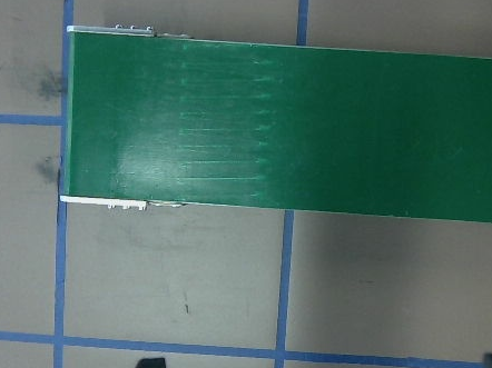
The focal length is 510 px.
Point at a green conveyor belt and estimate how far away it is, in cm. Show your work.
Pixel: (360, 131)
Opposite edges: (346, 212), (356, 50)
Span in the image = sqrt((356 - 346)^2 + (212 - 50)^2) = 162 px
Physical span ≈ 14.7 cm
Distance = focal length * physical span / span in the image = 510 * 14.7 / 162 = 46.3 cm
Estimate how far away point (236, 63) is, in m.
0.465
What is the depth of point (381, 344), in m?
0.553
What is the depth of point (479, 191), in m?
0.470
